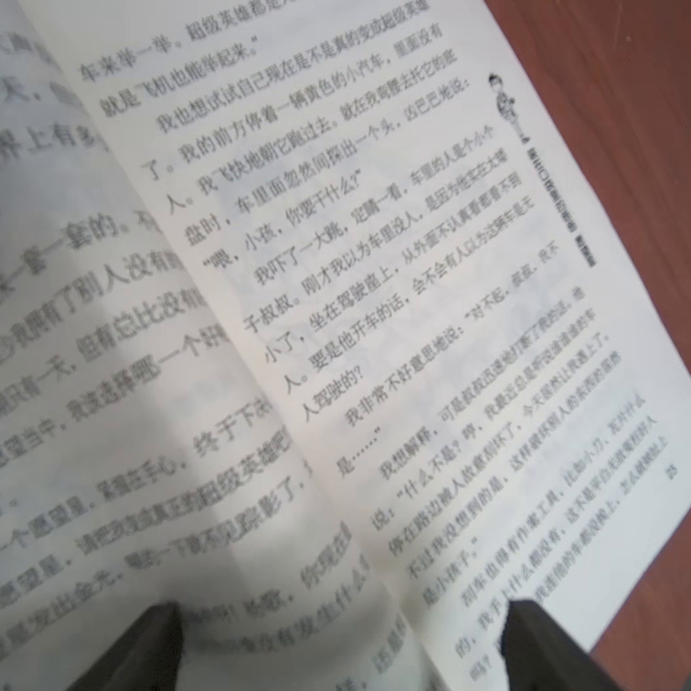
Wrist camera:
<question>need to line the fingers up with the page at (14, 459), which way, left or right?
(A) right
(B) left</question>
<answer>B</answer>
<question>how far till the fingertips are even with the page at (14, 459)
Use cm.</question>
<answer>1.1 cm</answer>
